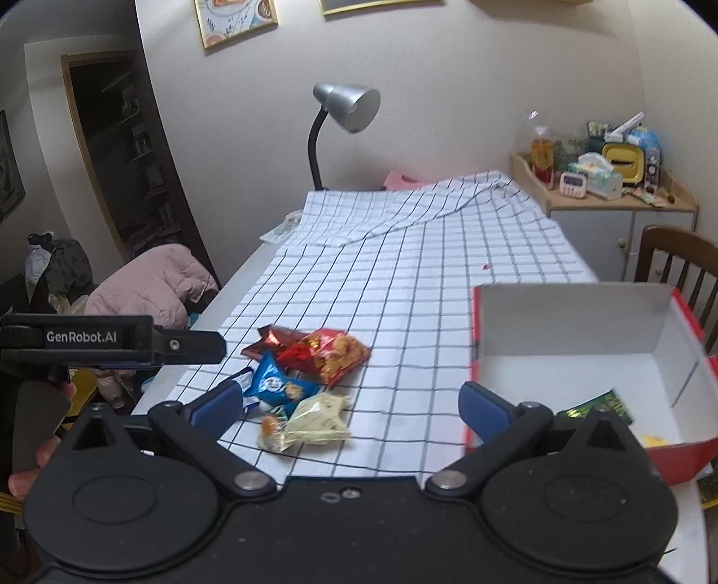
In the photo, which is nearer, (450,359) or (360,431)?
(360,431)

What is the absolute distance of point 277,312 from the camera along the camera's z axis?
62.6cm

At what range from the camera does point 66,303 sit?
1.46 meters

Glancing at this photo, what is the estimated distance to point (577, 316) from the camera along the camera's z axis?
0.35m

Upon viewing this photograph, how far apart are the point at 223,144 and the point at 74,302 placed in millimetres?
1425

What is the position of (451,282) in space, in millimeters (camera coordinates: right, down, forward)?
(180, -43, 590)

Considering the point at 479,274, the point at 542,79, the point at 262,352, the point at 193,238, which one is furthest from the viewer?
the point at 193,238

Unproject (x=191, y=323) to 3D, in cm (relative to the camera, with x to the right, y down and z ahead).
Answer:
(-61.5, 6.7, 116.9)

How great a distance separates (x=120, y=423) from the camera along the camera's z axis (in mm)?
67

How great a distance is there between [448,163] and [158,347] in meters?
1.11

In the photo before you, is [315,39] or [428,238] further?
[315,39]

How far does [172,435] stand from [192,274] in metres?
1.24

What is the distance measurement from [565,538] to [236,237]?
1.45 meters

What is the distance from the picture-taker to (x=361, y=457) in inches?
13.50

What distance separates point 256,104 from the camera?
1.01m

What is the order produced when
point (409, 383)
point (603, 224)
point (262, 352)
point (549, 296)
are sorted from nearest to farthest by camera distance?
point (549, 296) < point (409, 383) < point (262, 352) < point (603, 224)

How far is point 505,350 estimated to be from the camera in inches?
16.01

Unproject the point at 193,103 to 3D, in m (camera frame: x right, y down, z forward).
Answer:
(-0.619, -0.788, 1.016)

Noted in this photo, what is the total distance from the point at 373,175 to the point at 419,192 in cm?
24.9

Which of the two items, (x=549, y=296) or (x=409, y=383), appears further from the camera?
(x=409, y=383)

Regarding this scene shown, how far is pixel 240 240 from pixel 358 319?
0.98 metres

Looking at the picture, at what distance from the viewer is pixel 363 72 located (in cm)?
90.5

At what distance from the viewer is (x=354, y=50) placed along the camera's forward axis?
861mm
